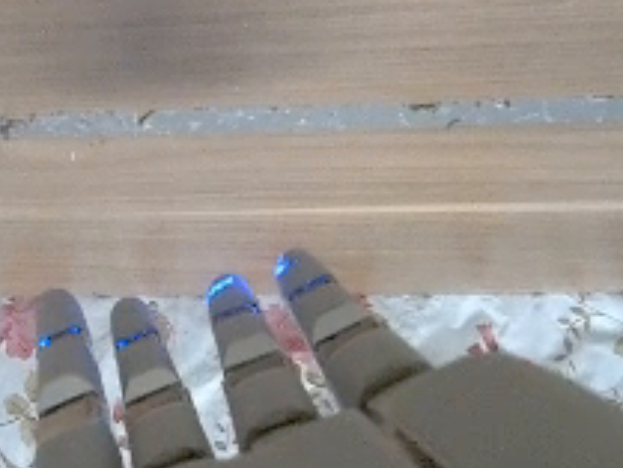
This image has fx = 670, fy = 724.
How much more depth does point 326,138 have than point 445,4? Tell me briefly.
The extra depth of point 326,138 over point 445,4 is 7.2 centimeters.

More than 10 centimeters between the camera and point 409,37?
Yes

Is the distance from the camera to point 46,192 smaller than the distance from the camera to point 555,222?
Yes

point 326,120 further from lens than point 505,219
No

